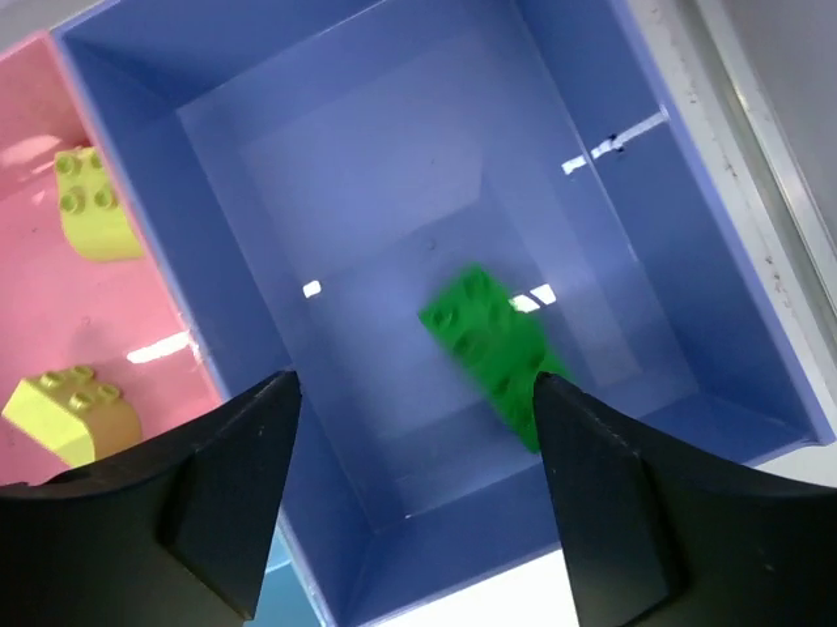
Question: The arm nudges the green lego at <492, 338> directly toward the yellow-green lego at <94, 221>. In which image direction does the green lego at <492, 338> move, right or left?
Answer: left

Question: Looking from the camera, where would a wedge on the yellow-green lego at <94, 221> stop it from drifting sideways into the green lego at <492, 338>, right or left?
Answer: right

